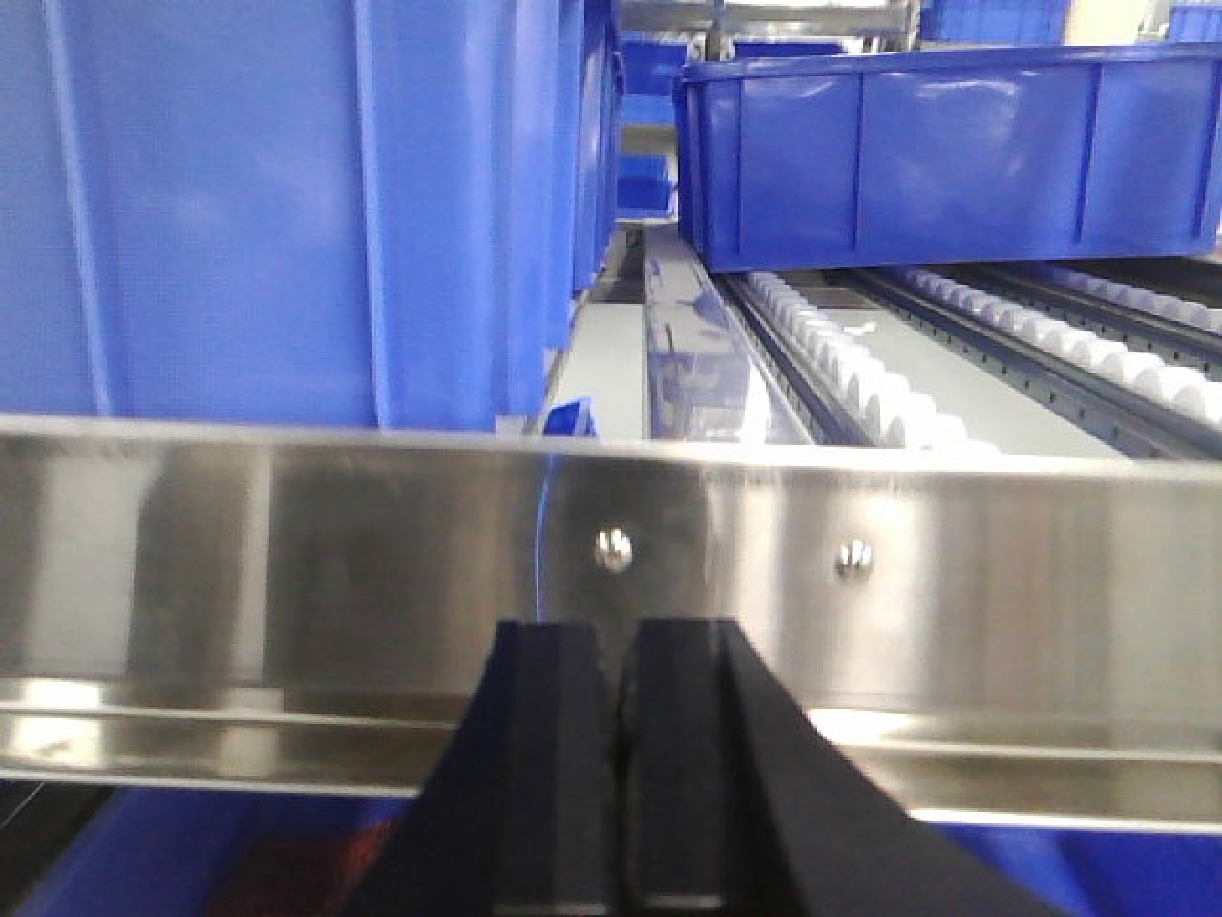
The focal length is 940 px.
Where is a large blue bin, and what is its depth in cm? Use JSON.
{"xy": [999, 153], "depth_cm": 79.9}
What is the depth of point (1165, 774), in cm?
24.1
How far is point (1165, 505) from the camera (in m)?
0.224
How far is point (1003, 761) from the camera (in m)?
0.240
